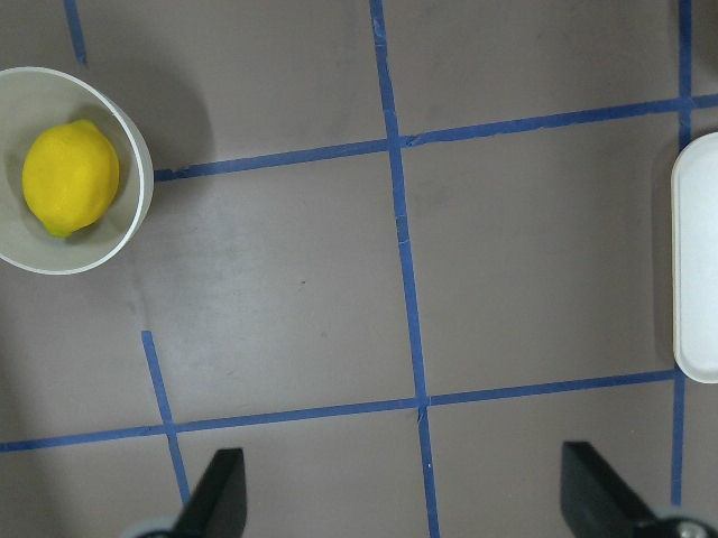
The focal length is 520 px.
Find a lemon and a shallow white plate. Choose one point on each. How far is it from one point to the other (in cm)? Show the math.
Lemon: at (71, 170), depth ≈ 38.6 cm
Shallow white plate: at (693, 178), depth ≈ 43.1 cm
Offset across the image ≈ 49.0 cm
Depth offset = 43.1 − 38.6 = 4.5 cm
Distance = √(offset across the image² + depth offset²) = √(49.0² + 4.5²) = 49.2 cm
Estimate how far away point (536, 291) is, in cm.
46.2
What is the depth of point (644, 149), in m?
0.429
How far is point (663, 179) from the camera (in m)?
0.434
